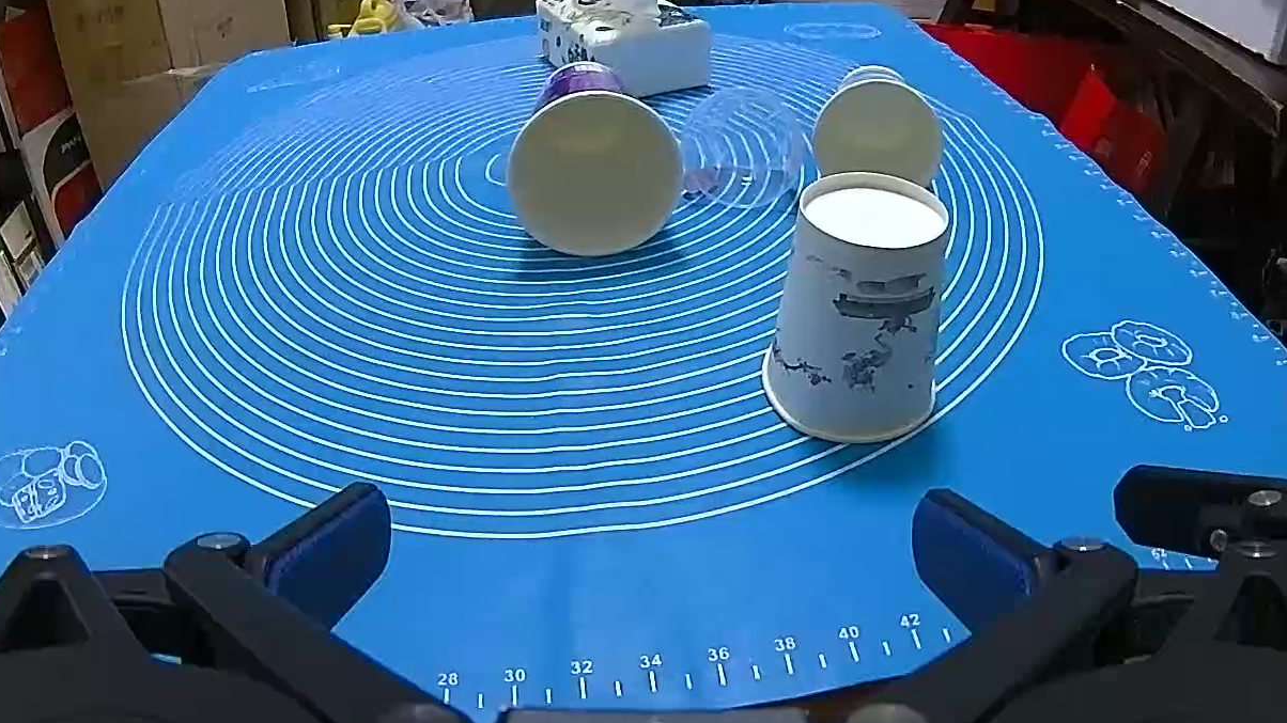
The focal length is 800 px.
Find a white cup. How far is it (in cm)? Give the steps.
Position in the image: (848, 368)
Endpoints: (842, 441), (867, 174)
Apparent size = sqrt((867 - 842)**2 + (441 - 174)**2) = 268 px
True size ~ 9.5 cm
Distance = focal length * true size / apparent size = 800 * 9.5 / 268 = 28.4 cm
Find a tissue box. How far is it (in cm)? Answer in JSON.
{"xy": [652, 56], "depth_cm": 52.7}
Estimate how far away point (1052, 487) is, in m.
0.25
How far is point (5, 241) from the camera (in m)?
0.93
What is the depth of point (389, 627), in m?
0.22
